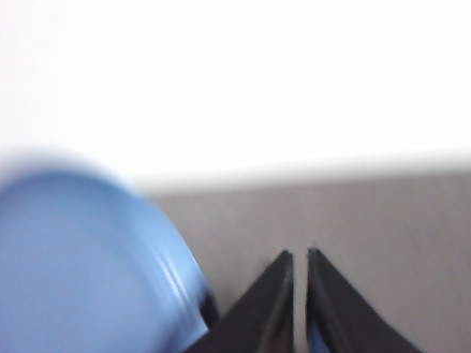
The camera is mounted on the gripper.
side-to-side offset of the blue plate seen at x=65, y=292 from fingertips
Left by 0.148 m
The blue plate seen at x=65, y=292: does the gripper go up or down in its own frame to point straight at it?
Down
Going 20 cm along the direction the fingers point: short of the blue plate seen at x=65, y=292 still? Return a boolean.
False
